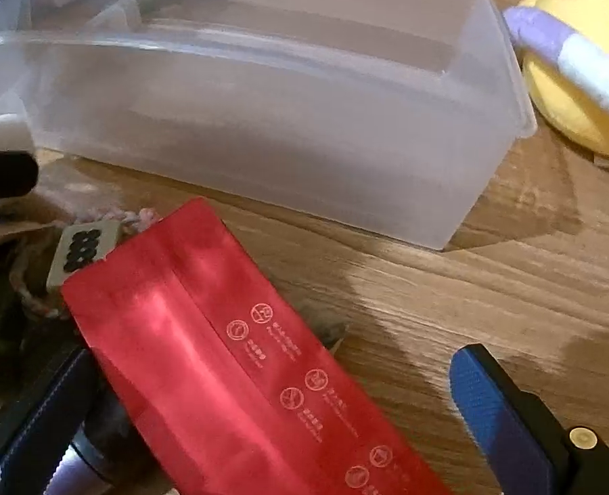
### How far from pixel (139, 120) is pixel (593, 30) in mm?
225 mm

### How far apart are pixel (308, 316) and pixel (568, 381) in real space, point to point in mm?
113 mm

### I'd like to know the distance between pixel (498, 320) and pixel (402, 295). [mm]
43 mm

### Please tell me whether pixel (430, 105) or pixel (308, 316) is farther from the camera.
pixel (308, 316)

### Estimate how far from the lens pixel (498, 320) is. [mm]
156 mm

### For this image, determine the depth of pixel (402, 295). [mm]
160 mm

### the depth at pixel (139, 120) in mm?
154 mm

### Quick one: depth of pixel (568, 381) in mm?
142 mm

